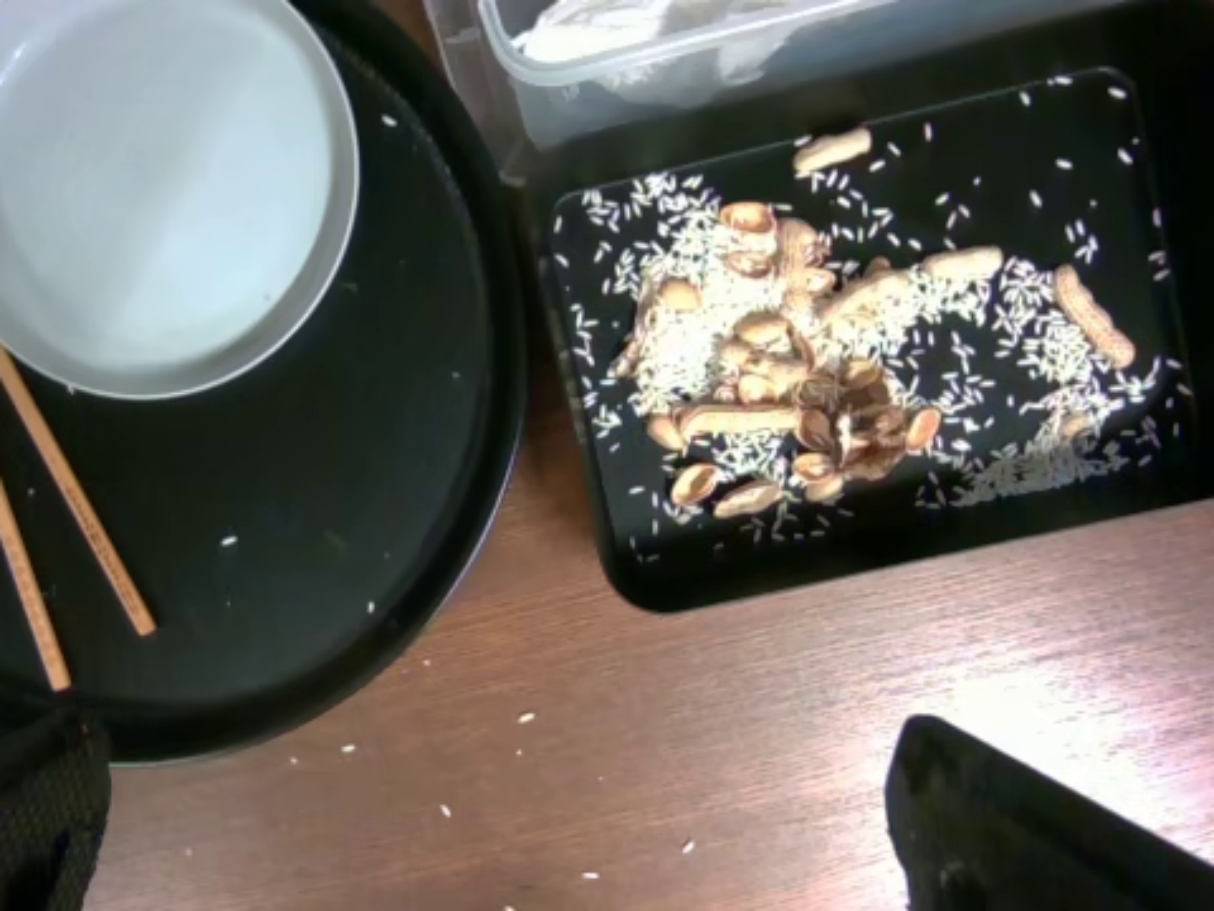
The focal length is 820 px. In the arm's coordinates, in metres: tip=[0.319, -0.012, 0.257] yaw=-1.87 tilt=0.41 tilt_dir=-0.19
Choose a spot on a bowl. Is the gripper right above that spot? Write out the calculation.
Bowl: pixel (142, 155)
Spot straight below the gripper: (524, 523)
Error right in the picture ≈ -0.169 m
Error up in the picture ≈ 0.160 m
Picture right, in the arm's axes = (cos(yaw), sin(yaw)) = (cos(-1.87), sin(-1.87)) = (-0.295, -0.956)
Picture up, in the arm's axes = (-sin(yaw), cos(yaw)) = (0.956, -0.295)
Move = error right · picture right + error up · picture up = -0.169 · (-0.295, -0.956) + 0.160 · (0.956, -0.295) = (0.203, 0.114) m
New position = tip + move = (0.319, -0.012) + (0.203, 0.114) = (0.522, 0.102) m
Length of the move = √(0.203² + 0.114²) = 0.233 m
Lined up (within 0.02 m)? 0.233 ≥ 0.02, so no
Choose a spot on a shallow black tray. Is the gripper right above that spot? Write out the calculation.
Shallow black tray: pixel (1205, 317)
Spot straight below the gripper: (524, 523)
Error right in the picture ≈ 0.279 m
Error up in the picture ≈ 0.089 m
Picture right, in the arm's axes = (cos(yaw), sin(yaw)) = (cos(-1.87), sin(-1.87)) = (-0.295, -0.956)
Picture up, in the arm's axes = (-sin(yaw), cos(yaw)) = (0.956, -0.295)
Move = error right · picture right + error up · picture up = 0.279 · (-0.295, -0.956) + 0.089 · (0.956, -0.295) = (0.003, -0.293) m
New position = tip + move = (0.319, -0.012) + (0.003, -0.293) = (0.322, -0.305) m
Length of the move = √(0.003² + (-0.293)²) = 0.293 m
Lined up (within 0.02 m)? 0.293 ≥ 0.02, so no
